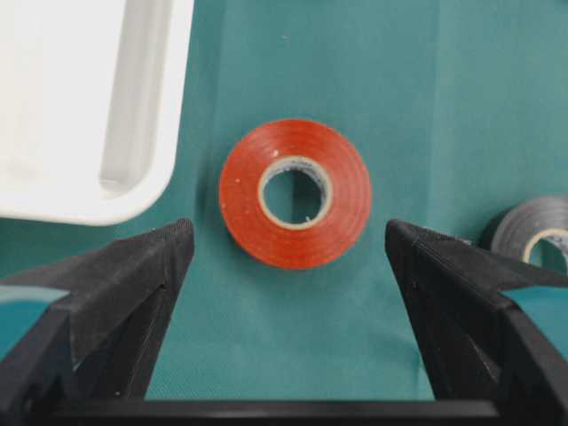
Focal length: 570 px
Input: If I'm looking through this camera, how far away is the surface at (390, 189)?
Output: approx. 29.4 cm
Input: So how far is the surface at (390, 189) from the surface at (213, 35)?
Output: approx. 12.4 cm
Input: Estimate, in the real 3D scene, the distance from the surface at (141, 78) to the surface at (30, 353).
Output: approx. 21.7 cm
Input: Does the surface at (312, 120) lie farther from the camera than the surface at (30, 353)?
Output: yes
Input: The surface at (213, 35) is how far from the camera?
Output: approx. 29.9 cm
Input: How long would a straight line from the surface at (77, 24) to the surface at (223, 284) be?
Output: approx. 15.3 cm
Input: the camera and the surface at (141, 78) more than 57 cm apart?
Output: no
